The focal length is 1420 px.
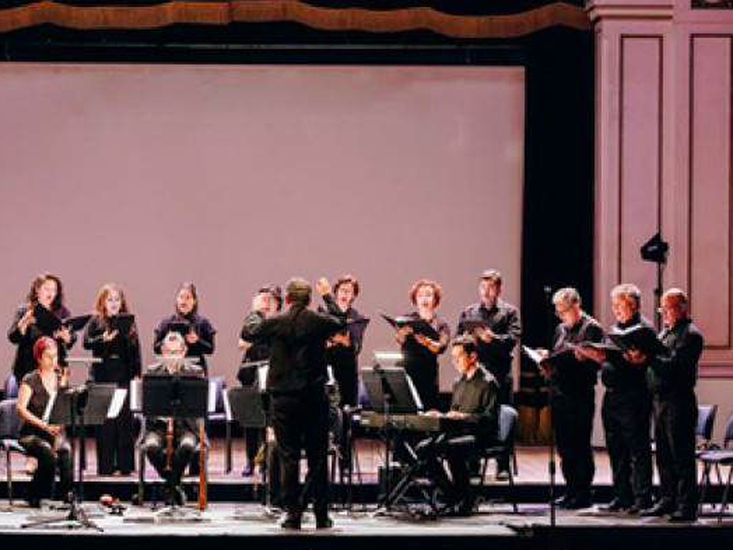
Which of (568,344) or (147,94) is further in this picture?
(147,94)

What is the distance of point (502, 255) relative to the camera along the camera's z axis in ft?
45.4

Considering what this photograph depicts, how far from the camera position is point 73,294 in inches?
532

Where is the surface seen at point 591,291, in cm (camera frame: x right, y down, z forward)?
(215, 17, 1385)

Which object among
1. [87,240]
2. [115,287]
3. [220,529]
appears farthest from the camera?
[87,240]

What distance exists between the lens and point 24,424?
929 cm

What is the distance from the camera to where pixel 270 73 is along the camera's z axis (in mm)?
13758

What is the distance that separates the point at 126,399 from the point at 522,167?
5.36 metres

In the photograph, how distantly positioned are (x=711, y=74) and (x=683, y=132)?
1.84ft

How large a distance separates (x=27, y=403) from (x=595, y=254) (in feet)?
20.0

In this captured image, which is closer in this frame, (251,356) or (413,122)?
(251,356)

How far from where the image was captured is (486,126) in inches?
546

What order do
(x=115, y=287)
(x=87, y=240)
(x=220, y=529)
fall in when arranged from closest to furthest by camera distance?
(x=220, y=529)
(x=115, y=287)
(x=87, y=240)

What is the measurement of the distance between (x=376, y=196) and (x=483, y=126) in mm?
1232

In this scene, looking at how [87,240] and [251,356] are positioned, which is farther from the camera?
[87,240]

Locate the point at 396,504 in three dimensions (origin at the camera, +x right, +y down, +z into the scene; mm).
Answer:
(203, 1541, 9525)

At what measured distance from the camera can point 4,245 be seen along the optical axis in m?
13.5

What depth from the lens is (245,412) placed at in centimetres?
899

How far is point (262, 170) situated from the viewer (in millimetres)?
13693

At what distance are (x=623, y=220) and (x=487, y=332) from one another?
11.8ft

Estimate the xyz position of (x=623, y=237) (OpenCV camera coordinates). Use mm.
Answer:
(2306, -336, 13016)

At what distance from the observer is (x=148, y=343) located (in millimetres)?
13519

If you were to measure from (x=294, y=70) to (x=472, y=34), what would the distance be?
177 centimetres
